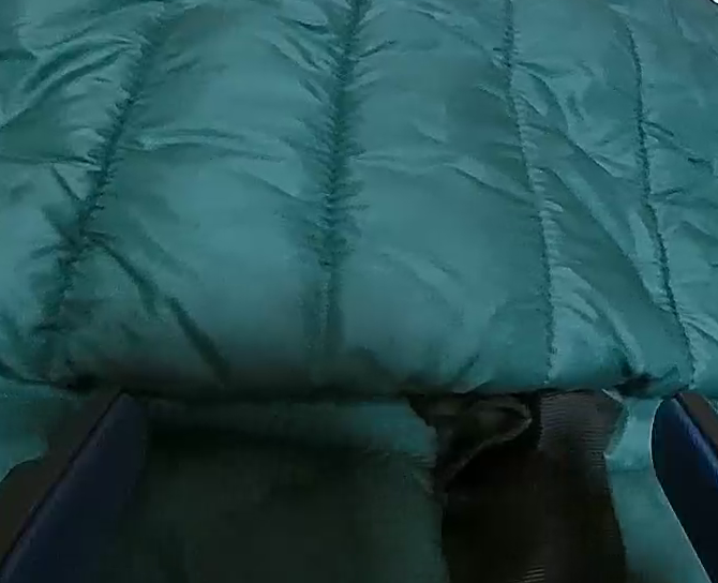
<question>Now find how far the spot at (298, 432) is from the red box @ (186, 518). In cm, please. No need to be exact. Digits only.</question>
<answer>No red box in this image.</answer>
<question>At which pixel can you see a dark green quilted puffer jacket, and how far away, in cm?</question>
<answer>(237, 180), 14 cm</answer>
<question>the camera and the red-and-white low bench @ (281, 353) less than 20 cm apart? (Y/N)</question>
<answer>No red-and-white low bench in this image.</answer>
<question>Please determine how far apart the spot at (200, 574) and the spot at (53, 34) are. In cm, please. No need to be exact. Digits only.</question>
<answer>13</answer>
